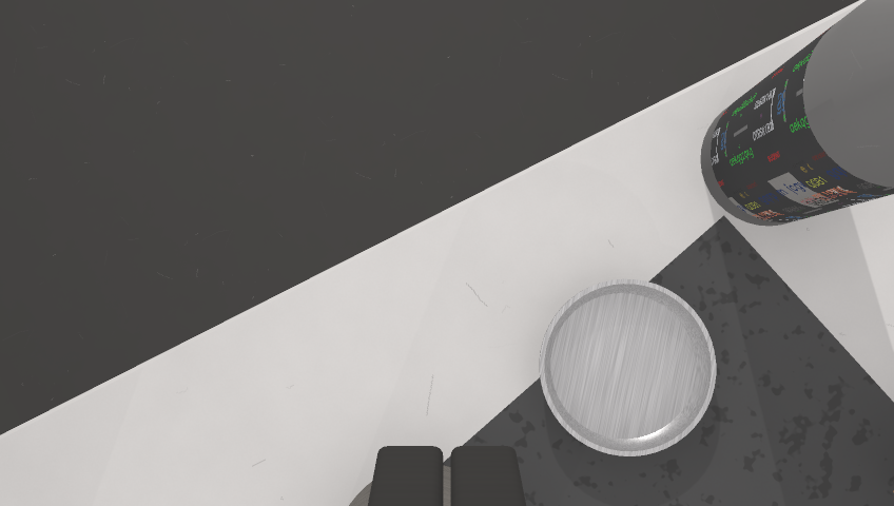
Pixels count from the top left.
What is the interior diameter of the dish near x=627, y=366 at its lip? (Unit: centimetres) 7
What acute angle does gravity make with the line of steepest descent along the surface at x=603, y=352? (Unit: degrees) 90
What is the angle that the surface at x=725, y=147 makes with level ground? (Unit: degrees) 90
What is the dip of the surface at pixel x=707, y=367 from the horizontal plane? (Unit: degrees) 73
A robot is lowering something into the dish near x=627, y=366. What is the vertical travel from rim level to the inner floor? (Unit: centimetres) 1
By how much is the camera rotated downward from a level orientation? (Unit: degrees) 85
